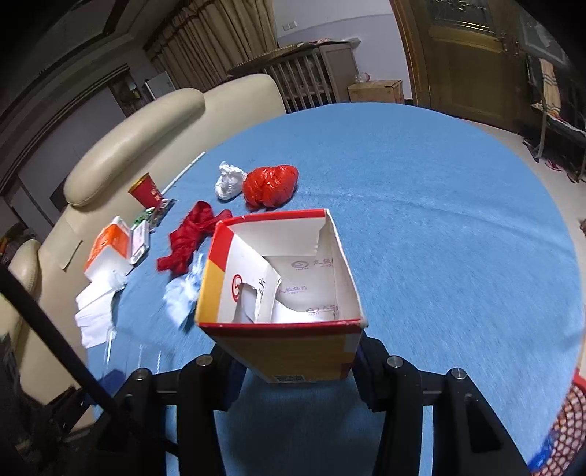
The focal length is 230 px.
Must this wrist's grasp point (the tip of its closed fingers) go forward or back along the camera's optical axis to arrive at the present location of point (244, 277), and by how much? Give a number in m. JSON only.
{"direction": "back", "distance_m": 0.041}

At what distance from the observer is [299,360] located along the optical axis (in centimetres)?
8.1

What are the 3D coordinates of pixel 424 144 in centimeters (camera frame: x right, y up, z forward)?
(20.6, 18.3, 28.7)

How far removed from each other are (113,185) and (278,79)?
194.4cm

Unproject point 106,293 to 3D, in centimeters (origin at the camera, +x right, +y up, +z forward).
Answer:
(-31.9, -6.0, 27.5)

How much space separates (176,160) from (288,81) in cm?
173.8

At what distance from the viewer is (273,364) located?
0.280 feet

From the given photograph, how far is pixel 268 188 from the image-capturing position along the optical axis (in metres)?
0.265

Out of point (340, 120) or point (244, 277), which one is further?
point (340, 120)

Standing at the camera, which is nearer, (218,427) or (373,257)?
(218,427)

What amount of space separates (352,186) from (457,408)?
0.261 meters

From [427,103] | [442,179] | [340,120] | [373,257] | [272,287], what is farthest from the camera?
[427,103]

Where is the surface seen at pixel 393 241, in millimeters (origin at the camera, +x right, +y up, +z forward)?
(91, 16, 198)

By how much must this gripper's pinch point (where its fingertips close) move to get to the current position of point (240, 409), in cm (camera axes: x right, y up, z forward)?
(-4.6, -8.4, 1.6)

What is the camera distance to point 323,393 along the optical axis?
0.138m

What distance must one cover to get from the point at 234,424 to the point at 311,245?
15.4 cm

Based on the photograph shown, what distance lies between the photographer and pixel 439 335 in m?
0.134

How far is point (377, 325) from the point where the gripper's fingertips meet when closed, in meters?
0.067

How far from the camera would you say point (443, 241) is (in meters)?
0.179

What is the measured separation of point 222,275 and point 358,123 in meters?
0.454

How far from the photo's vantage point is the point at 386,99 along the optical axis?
1505 millimetres

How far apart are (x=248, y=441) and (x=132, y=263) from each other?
1.141 ft

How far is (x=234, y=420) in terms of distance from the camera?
140mm

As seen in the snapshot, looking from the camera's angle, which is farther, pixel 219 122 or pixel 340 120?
pixel 219 122

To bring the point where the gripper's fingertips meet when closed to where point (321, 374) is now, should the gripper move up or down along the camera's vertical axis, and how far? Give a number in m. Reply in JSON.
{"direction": "down", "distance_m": 0.020}

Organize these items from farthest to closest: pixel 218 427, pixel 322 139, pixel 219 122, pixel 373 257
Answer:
pixel 219 122
pixel 322 139
pixel 373 257
pixel 218 427

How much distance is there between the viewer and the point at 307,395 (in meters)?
0.141
